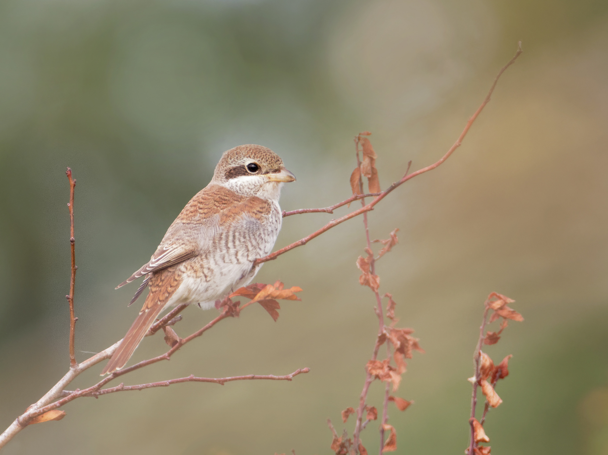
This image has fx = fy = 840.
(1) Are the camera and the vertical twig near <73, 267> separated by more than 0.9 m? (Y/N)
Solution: N.
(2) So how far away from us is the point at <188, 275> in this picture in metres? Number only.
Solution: 0.530
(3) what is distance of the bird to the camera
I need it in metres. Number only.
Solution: 0.544
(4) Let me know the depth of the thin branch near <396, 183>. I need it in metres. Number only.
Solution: 0.448
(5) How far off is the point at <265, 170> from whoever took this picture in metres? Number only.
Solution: 0.562
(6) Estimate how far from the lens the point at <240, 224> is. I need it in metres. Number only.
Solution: 0.552
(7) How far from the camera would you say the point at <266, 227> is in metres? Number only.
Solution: 0.562
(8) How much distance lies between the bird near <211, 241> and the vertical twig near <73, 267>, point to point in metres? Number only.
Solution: 0.122
